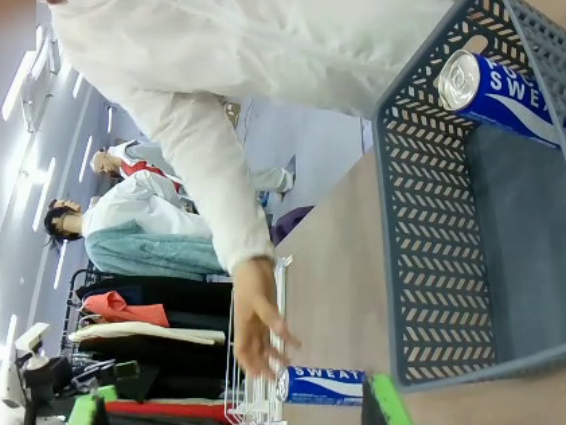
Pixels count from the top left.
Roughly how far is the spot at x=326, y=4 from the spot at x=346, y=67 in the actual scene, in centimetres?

9.9 centimetres.

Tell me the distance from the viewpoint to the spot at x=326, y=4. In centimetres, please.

60.0 centimetres.

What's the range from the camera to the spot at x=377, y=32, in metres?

0.627 metres.

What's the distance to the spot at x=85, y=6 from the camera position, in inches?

22.7 inches.

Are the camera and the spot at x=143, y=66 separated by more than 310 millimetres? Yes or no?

Yes.

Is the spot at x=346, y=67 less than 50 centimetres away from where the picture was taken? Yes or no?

No.

